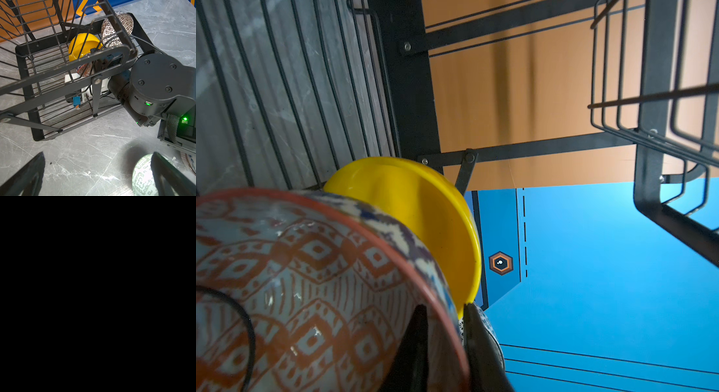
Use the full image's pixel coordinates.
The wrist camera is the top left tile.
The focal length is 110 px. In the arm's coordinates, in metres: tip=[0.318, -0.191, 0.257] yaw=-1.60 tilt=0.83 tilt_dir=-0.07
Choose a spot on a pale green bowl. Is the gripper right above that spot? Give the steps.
Pale green bowl: pixel (140, 174)
Spot straight below the gripper: (94, 146)
Gap right in the picture ≈ 0.129 m
Gap up in the picture ≈ -0.069 m
Picture right, in the arm's axes = (cos(yaw), sin(yaw)) = (cos(-1.60), sin(-1.60)) = (-0.029, -1.000)
Picture up, in the arm's axes = (-sin(yaw), cos(yaw)) = (1.000, -0.029)
Move = gap right · picture right + gap up · picture up = 0.129 · (-0.029, -1.000) + (-0.069) · (1.000, -0.029) = (-0.073, -0.127) m
New position = tip + move = (0.318, -0.191) + (-0.073, -0.127) = (0.245, -0.318) m
Length of the move = √((-0.073)² + (-0.127)²) = 0.146 m
Lined up (within 0.02 m)? 0.146 ≥ 0.02, so no
